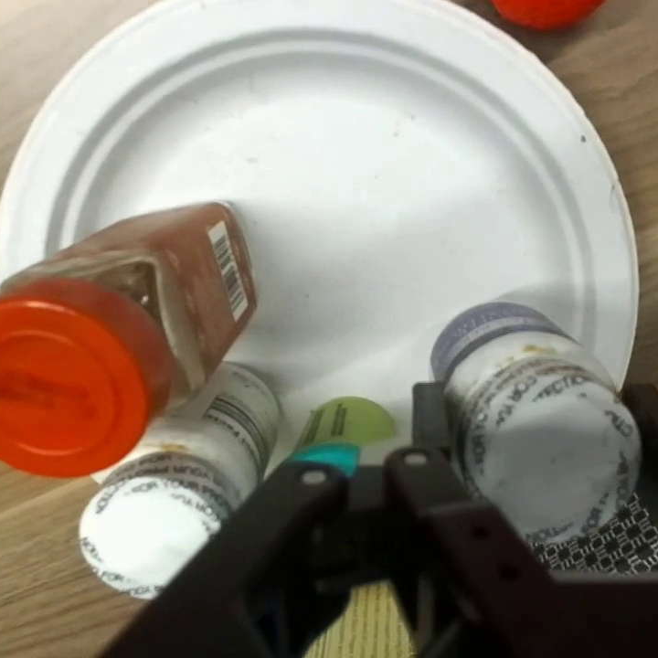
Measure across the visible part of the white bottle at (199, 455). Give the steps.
True size: about 8.2 cm
Endpoints: (92, 569), (265, 387)
Size in the image = sqrt((265 - 92)^2 + (569 - 387)^2) = 251 px
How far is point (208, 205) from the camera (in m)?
0.23
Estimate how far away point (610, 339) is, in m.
0.23
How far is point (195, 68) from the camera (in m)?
0.21
